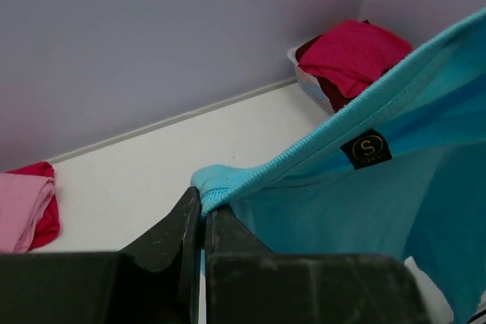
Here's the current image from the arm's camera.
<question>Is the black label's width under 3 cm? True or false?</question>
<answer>true</answer>
